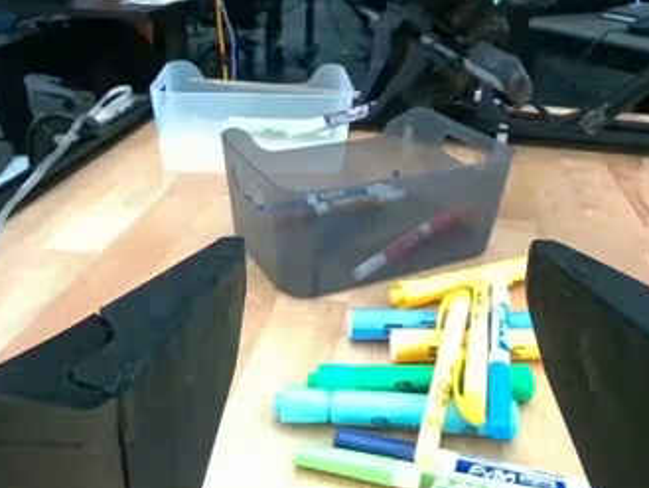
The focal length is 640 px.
How much higher or lower than the tool line is the blue marker pen at pixel (308, 406), as seen by the wrist camera?
a. down: 17.0 centimeters
b. up: 17.0 centimeters
Answer: a.
how much left or right till im lined up with the blue marker pen at pixel (308, 406)
a. right: 2.1 centimeters
b. left: 2.1 centimeters
Answer: b.
Quick check: fingertips to the grey bin at pixel (413, 178), along the approach axis, how far?
a. 29.7 centimeters
b. 19.8 centimeters
Answer: a.
How far do the fingertips need to slide left or right to match up with the grey bin at pixel (413, 178)?
a. right: 4.5 centimeters
b. left: 4.5 centimeters
Answer: a.
